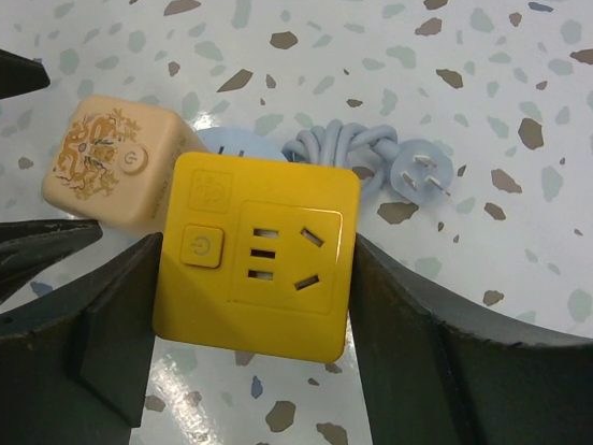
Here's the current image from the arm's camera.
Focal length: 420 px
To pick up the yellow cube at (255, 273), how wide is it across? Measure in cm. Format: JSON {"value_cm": 5.7}
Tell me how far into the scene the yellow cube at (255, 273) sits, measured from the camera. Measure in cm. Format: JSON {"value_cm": 12.7}
